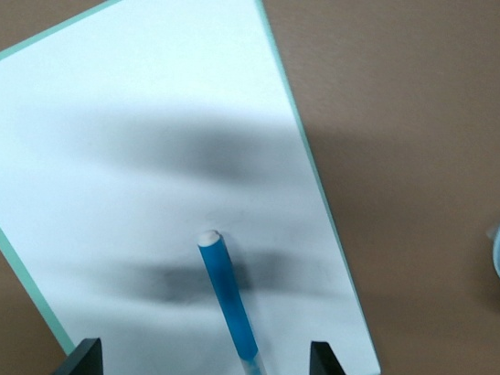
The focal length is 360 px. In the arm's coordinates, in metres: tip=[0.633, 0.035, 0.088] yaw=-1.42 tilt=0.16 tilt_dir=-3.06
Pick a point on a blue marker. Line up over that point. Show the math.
Blue marker: at (210, 242)
Where the gripper would land: (216, 279)
Gap right in the picture ≈ -0.003 m
Gap up in the picture ≈ 0.026 m
Picture right, in the arm's axes = (cos(yaw), sin(yaw)) = (cos(-1.42), sin(-1.42)) = (0.150, -0.989)
Picture up, in the arm's axes = (-sin(yaw), cos(yaw)) = (0.989, 0.150)
Move = gap right · picture right + gap up · picture up = -0.003 · (0.150, -0.989) + 0.026 · (0.989, 0.150) = (0.025, 0.007) m
Goal = tip + move = (0.633, 0.035) + (0.025, 0.007) = (0.658, 0.042) m
Distance to move = √(0.025² + 0.007²) = 0.026 m
Lined up before moving (within 0.02 m)? 0.026 ≥ 0.02, so no
